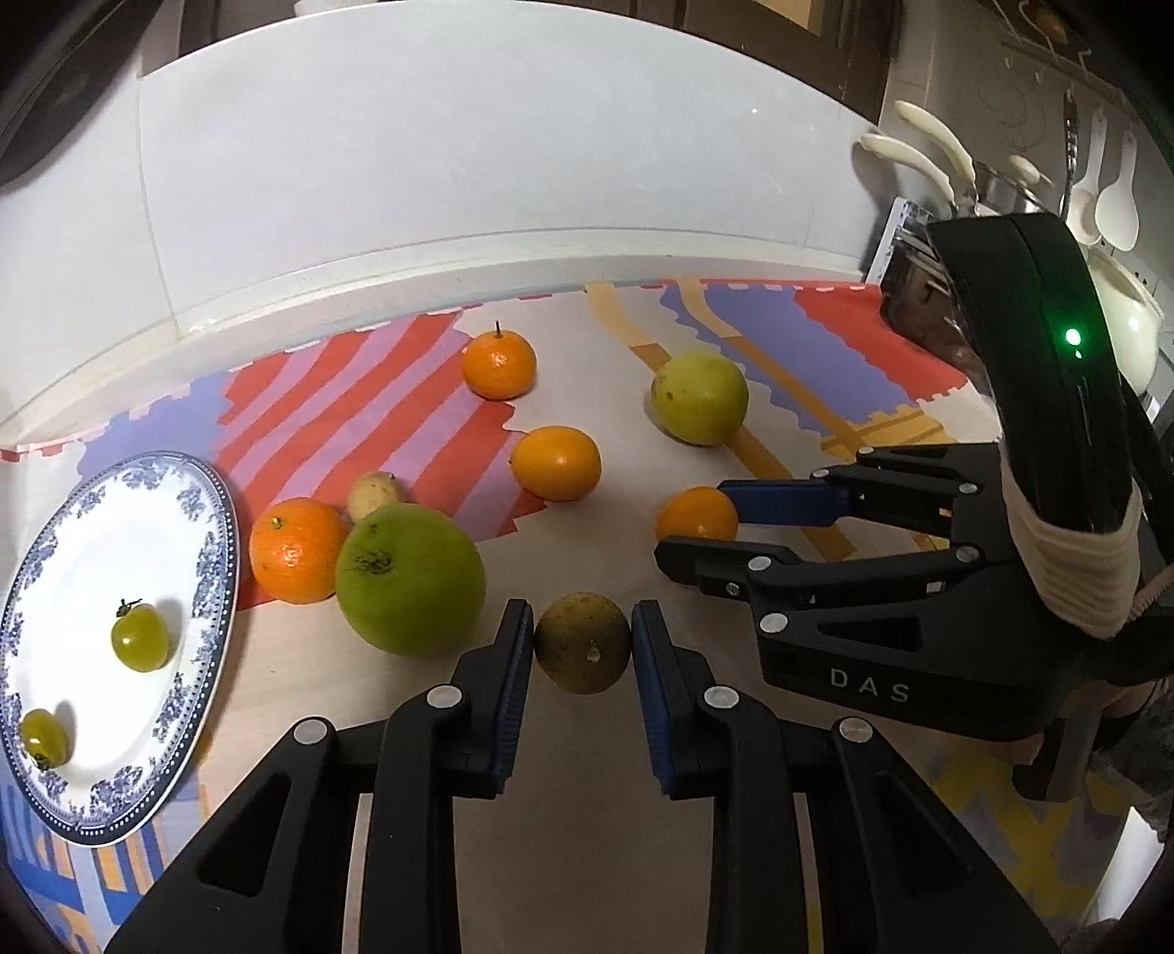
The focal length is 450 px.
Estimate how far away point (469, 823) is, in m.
0.11
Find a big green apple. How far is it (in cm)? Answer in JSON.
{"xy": [409, 580], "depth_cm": 12.0}
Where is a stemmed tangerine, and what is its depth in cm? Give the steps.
Location: (500, 364)
Edges: (469, 388), (530, 345)
Size in the image = sqrt((530 - 469)^2 + (388 - 345)^2) = 75 px
Physical size ≈ 4.0 cm
Distance from the camera = focal length * physical size / size in the image = 450 * 4.0 / 75 = 24.0 cm
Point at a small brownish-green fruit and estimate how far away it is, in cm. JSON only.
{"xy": [582, 654], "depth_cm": 11.2}
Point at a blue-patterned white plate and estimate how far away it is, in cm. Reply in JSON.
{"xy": [213, 514], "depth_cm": 15.7}
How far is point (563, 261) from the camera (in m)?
0.30
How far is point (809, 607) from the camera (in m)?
0.11
